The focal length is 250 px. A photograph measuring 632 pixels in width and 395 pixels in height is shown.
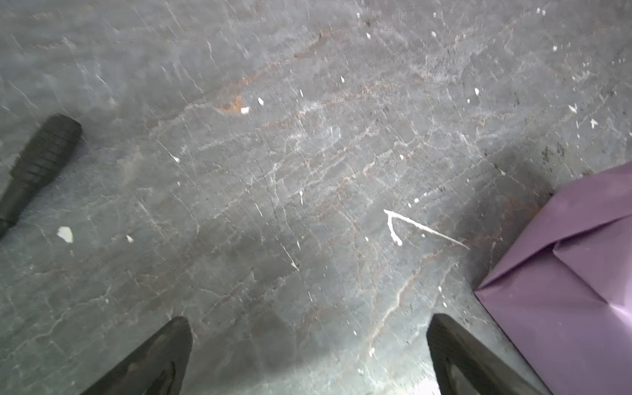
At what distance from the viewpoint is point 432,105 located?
222 mm

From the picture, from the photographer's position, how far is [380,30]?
0.24m

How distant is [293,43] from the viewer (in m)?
0.21

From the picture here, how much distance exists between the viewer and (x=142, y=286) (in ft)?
0.46

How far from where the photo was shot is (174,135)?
0.17 m

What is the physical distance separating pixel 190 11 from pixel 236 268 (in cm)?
19.8

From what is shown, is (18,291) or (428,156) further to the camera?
(428,156)

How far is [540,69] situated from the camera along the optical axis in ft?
0.88

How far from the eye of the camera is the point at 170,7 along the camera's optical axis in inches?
7.73

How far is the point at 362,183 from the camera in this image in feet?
0.61

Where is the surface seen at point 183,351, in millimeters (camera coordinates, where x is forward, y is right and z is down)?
(95, -52, 56)

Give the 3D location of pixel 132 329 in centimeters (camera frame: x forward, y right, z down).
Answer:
(13.3, -10.1, 6.8)

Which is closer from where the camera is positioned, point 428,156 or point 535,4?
point 428,156

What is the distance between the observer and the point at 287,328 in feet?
0.49

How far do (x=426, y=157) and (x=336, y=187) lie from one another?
83mm

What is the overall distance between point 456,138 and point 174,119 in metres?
0.23

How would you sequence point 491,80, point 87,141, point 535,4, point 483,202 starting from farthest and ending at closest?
point 535,4
point 491,80
point 483,202
point 87,141

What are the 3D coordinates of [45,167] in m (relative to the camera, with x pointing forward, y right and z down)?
(0.136, -0.154, -0.016)

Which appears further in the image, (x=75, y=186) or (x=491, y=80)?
(x=491, y=80)

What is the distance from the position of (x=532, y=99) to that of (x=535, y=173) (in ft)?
0.26

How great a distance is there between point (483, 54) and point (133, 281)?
35.1cm

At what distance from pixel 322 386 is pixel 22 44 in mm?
290

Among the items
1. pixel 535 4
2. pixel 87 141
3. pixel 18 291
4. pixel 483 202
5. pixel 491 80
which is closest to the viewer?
pixel 18 291
